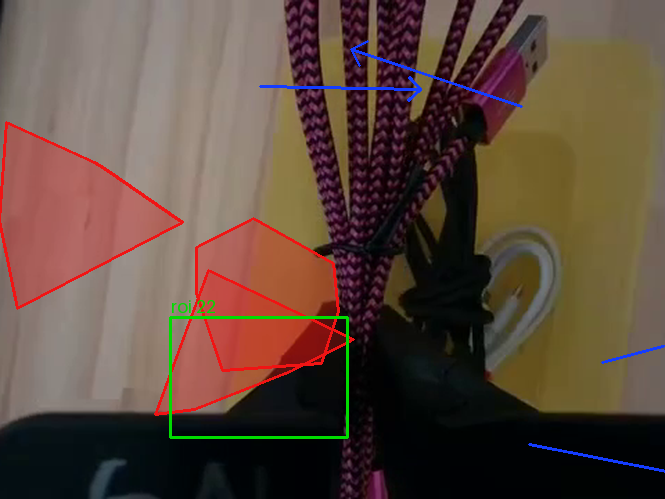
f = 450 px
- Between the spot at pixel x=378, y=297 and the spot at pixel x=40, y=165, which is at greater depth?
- the spot at pixel x=40, y=165
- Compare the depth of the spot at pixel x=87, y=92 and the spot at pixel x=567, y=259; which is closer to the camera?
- the spot at pixel x=567, y=259
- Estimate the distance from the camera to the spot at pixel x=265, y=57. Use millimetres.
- approximately 239 mm
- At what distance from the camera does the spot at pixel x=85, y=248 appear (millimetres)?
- approximately 260 mm
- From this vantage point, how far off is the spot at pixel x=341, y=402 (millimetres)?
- approximately 64 mm
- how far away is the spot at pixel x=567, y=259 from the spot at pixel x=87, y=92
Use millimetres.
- approximately 279 mm
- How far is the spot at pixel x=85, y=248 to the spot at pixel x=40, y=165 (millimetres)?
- approximately 65 mm
